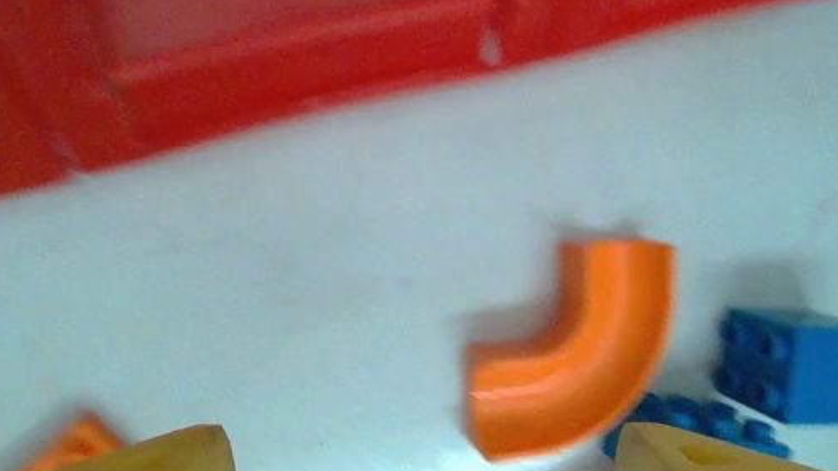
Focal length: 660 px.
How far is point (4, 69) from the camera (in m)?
0.122
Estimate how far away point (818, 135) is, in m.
0.241
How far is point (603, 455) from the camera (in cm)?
22.7
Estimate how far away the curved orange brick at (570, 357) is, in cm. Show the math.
Physical size ≈ 6.3 cm
Opposite edges: (567, 445), (574, 242)
Apparent size = √((574 − 567)² + (445 − 242)²) = 203 px
Depth = focal length × physical size / apparent size = 660 × 6.3 / 203 = 20.5 cm
